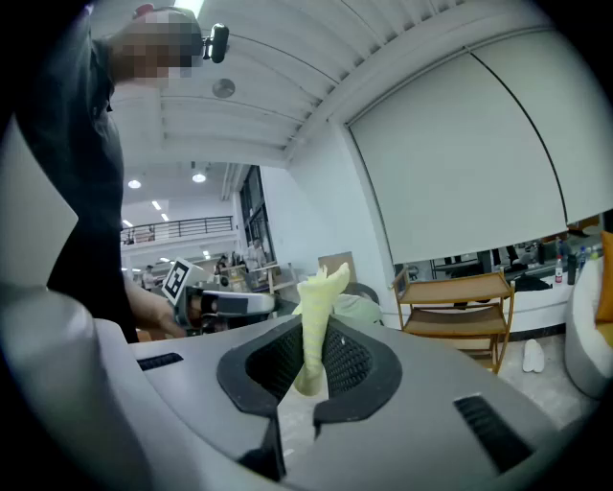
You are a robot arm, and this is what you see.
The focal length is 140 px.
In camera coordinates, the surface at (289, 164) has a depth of 2.33 metres.
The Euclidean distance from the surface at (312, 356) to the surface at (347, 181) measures 1.67 metres.
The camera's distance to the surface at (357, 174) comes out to 1.39 metres.
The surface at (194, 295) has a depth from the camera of 0.17 metres.
